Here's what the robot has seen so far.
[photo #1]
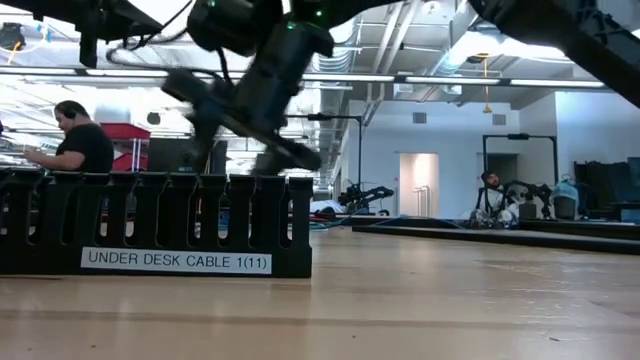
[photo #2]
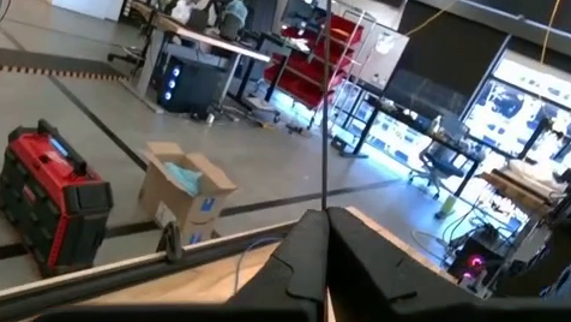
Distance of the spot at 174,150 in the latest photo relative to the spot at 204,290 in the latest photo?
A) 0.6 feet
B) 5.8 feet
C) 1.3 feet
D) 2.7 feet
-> B) 5.8 feet
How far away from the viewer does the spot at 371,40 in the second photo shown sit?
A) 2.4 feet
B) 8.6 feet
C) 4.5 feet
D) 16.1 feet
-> D) 16.1 feet
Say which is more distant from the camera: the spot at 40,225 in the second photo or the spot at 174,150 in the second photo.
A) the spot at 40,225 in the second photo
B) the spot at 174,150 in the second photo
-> B) the spot at 174,150 in the second photo
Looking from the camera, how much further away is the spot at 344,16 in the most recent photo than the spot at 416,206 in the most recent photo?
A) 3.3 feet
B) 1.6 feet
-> A) 3.3 feet
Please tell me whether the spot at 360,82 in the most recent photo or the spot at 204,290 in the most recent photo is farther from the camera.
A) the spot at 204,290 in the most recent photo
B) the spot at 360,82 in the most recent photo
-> B) the spot at 360,82 in the most recent photo
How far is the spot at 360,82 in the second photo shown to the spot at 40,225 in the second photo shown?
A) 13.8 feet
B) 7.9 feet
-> A) 13.8 feet
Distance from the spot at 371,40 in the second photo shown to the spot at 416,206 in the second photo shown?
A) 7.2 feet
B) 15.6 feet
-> A) 7.2 feet
